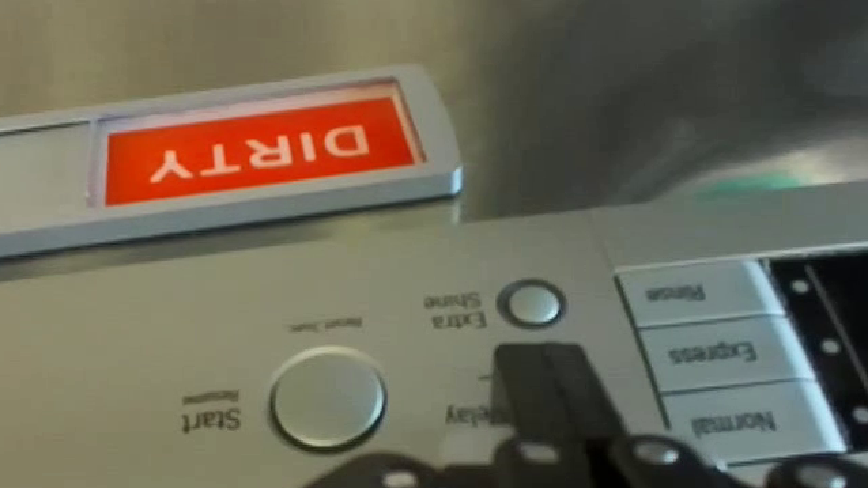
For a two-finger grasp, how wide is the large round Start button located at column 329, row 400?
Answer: That'd be about 22 mm.
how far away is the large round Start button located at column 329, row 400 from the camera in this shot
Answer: I'd estimate 183 mm.
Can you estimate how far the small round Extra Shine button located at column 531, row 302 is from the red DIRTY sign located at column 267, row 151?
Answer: About 86 mm.
